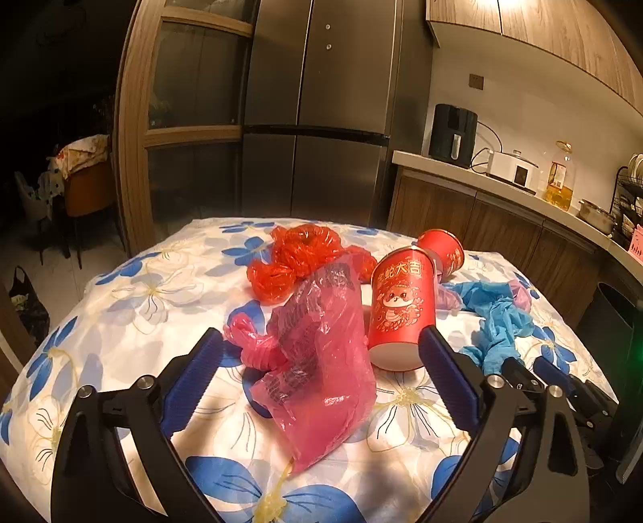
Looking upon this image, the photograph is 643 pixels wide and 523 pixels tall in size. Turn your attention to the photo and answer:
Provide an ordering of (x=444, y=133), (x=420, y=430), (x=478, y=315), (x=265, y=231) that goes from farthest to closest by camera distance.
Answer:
(x=444, y=133)
(x=265, y=231)
(x=478, y=315)
(x=420, y=430)

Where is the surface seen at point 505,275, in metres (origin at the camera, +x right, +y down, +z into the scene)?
(0.382, 0.024, 0.407)

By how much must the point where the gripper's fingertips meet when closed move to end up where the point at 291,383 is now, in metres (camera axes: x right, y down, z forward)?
(-0.014, 0.026, -0.014)

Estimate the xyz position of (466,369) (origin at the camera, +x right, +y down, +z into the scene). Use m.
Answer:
(0.051, 0.037, 0.069)

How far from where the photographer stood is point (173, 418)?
0.056 meters

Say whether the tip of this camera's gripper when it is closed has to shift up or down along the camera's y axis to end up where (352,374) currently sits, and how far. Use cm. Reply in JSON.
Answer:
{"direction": "down", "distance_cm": 1.9}

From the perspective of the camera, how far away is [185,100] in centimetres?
82.0

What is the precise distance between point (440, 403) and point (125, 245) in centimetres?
118.5

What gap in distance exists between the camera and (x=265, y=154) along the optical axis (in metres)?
1.021

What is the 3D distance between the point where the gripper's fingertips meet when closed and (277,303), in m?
0.116

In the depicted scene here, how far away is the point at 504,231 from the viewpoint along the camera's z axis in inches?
28.24

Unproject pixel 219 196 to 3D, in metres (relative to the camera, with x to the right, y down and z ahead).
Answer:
(-0.529, -0.352, 1.210)

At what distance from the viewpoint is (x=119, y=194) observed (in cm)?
72.2

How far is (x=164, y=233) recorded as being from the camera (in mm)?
1000

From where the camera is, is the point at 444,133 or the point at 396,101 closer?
the point at 396,101

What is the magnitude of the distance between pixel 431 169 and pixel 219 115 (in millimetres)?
1018

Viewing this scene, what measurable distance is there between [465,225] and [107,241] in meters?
2.280

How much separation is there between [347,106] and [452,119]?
1.860 ft

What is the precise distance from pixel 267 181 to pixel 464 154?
3.059 feet

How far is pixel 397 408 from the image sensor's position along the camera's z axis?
0.153 meters

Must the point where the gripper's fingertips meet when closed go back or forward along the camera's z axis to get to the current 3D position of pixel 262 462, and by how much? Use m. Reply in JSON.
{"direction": "back", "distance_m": 0.027}

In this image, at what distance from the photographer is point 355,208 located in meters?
0.890

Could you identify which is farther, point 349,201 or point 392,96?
point 349,201

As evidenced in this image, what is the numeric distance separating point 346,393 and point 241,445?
0.074 meters

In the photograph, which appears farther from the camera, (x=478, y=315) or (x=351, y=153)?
(x=351, y=153)

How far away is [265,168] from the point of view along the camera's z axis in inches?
41.02

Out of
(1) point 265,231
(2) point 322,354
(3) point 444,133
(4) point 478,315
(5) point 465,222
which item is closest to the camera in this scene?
(2) point 322,354
